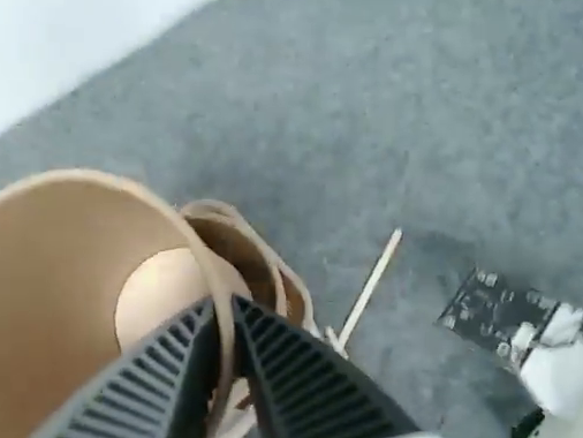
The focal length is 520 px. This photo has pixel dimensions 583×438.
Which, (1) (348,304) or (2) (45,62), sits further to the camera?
(2) (45,62)

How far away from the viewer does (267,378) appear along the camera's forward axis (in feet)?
0.319

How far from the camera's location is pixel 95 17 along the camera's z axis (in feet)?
1.423

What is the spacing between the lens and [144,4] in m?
0.458

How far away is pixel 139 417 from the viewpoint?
8.6 centimetres

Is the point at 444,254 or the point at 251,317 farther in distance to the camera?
the point at 444,254

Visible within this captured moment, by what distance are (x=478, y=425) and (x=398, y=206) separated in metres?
0.154

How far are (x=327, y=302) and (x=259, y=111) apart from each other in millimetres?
168

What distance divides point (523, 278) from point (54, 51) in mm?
403

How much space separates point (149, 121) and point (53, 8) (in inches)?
4.39

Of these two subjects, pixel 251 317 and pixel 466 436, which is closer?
pixel 251 317

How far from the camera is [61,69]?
1.456 feet

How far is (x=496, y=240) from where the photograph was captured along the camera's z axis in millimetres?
375

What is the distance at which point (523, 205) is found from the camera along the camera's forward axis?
386 mm

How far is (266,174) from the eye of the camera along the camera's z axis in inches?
15.69

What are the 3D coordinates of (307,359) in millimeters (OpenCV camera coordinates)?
(3, 27, 101)

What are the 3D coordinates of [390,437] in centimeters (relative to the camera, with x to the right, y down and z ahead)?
(1.5, 3.4, 8.1)

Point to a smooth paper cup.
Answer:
(28, 297)
